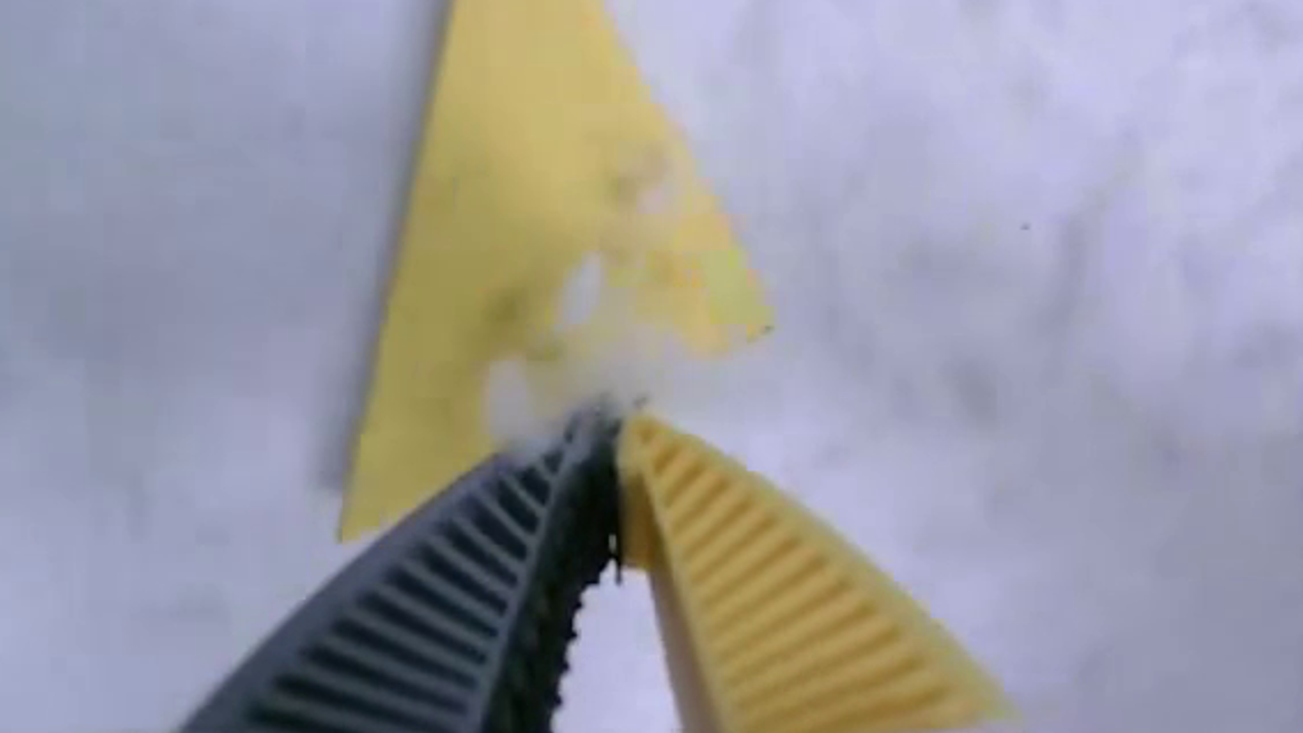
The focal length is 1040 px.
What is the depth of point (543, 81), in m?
0.137
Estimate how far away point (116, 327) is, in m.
0.146
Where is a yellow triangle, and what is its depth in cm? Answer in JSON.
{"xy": [552, 171], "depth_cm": 14.0}
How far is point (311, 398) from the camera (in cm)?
14.9
